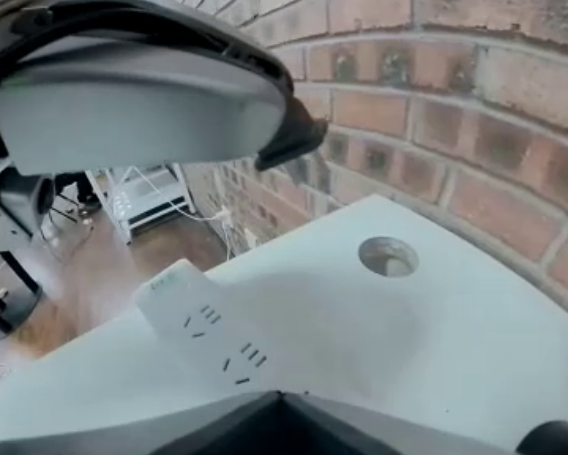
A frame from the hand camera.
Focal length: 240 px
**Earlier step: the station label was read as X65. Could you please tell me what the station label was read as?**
The station label was read as X65.

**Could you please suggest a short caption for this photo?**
Power strip on a white tabletop

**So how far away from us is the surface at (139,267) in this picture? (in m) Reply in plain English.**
Estimated at 1.36 m.

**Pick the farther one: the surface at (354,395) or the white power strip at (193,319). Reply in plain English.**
It would be the white power strip at (193,319).

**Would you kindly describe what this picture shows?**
A wrist or gripper camera looks down at a white table with a white power strip and a round hole in its surface, beside a brick wall, with a wooden-looking floor and some furniture in the background.

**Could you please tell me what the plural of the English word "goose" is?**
The plural of "goose" is "geese".

